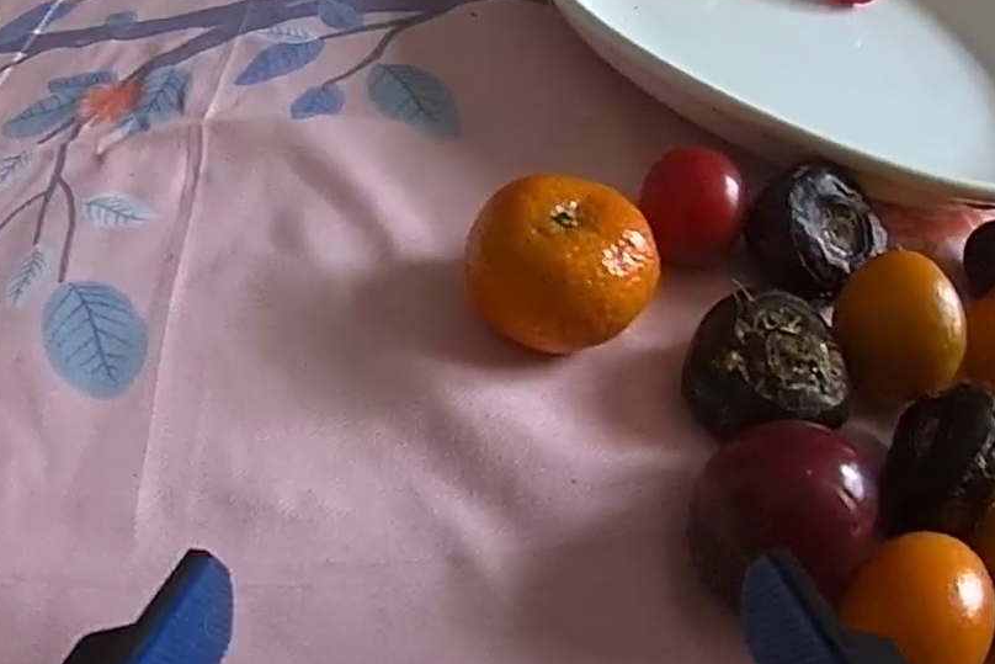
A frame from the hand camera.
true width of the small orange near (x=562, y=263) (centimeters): 4.5
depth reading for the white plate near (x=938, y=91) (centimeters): 26.4
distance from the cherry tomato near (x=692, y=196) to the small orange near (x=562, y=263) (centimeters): 5.0
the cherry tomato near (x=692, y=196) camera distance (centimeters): 18.9
